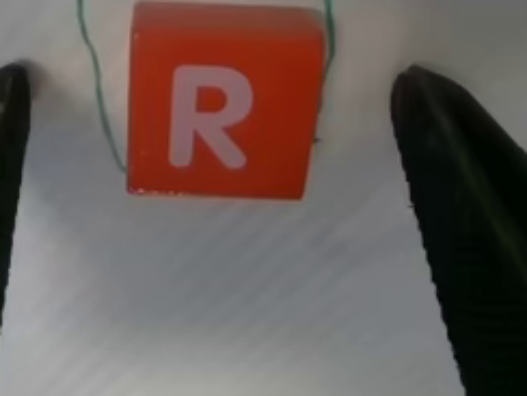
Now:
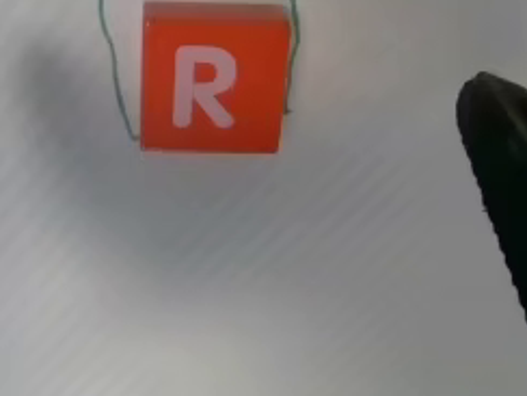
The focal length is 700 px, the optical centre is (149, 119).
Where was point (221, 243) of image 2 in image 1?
[229, 294]
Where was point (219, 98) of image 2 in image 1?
[229, 130]
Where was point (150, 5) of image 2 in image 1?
[142, 5]
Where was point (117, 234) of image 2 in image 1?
[103, 281]
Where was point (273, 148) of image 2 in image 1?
[297, 193]
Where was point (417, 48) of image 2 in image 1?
[486, 65]
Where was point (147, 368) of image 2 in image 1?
out of view
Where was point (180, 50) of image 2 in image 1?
[179, 69]
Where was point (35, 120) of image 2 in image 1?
hidden
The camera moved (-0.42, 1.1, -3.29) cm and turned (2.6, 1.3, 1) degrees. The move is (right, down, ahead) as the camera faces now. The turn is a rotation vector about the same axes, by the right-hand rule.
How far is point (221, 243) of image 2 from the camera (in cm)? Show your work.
Same point in image 1: (229, 294)
Lens distortion: small
Without the rotation = (229, 294) rotated by (-2.6, -1.3, -1) degrees = (217, 326)
Shift in y = 326 − 243 = 83 px
Pixels from centre = 326 − 119 = 207 px
Depth = (focal length × move down − pixels from centre × move ahead) / shift = (700 × 1.1 − 207 × (-3.29)) / 83 = (770 − (-681.03)) / 83 = 1451.03 / 83 = 17.5 cm
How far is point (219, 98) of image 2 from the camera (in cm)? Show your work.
Same point in image 1: (229, 130)
Lens distortion: small
Without the rotation = (229, 130) rotated by (-2.6, -1.3, -1) degrees = (214, 160)
Shift in y = 160 − 98 = 62 px
Pixels from centre = 160 − 119 = 41 px
Depth = (focal length × move down − pixels from centre × move ahead) / shift = (700 × 1.1 − 41 × (-3.29)) / 62 = (770 − (-134.89)) / 62 = 904.89 / 62 = 14.6 cm
